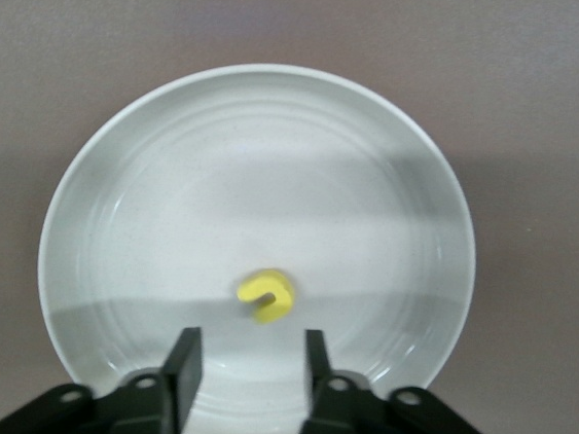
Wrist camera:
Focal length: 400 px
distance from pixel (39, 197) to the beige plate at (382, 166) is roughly 16.3 centimeters
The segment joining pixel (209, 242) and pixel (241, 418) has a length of 10.1 centimeters.
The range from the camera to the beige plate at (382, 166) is 18.7 centimeters.
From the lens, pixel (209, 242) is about 19.5 centimeters away.
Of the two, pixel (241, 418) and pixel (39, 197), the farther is pixel (241, 418).
